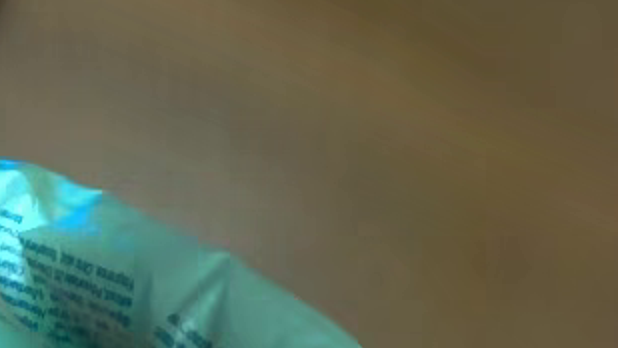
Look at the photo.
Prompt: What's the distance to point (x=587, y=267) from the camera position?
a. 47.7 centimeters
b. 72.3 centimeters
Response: a.

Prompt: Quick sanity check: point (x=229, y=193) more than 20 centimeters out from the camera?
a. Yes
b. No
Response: a.

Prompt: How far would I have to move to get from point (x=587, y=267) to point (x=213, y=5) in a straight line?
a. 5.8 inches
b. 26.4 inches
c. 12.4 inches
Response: c.

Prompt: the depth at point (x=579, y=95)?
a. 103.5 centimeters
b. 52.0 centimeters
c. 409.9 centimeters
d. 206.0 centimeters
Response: b.

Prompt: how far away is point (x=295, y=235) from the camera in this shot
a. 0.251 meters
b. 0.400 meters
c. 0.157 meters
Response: b.

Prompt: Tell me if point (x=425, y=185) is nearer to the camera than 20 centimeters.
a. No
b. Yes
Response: a.

